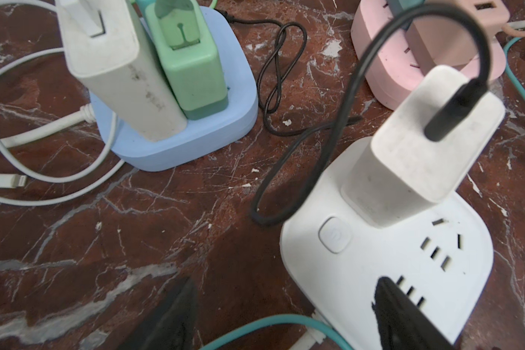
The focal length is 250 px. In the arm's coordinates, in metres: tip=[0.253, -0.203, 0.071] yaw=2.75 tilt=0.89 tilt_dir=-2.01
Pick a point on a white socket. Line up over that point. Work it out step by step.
White socket: pixel (376, 267)
Where the gripper would land: (277, 285)
Error right in the image ≈ 0.049 m
Error up in the image ≈ 0.009 m
Image right, in the arm's axes = (cos(yaw), sin(yaw)) = (cos(2.75), sin(2.75)) = (-0.924, 0.382)
Image up, in the arm's axes = (-sin(yaw), cos(yaw)) = (-0.382, -0.924)
Move = error right × image right + error up × image up = 0.049 × (-0.924, 0.382) + 0.009 × (-0.382, -0.924) = (-0.049, 0.010) m
Target = tip + move = (0.253, -0.203) + (-0.049, 0.010) = (0.204, -0.193) m
Distance to move = √((-0.049)² + 0.010²) = 0.050 m
Lined up before the move (within 0.02 m)? 0.050 ≥ 0.02, so no
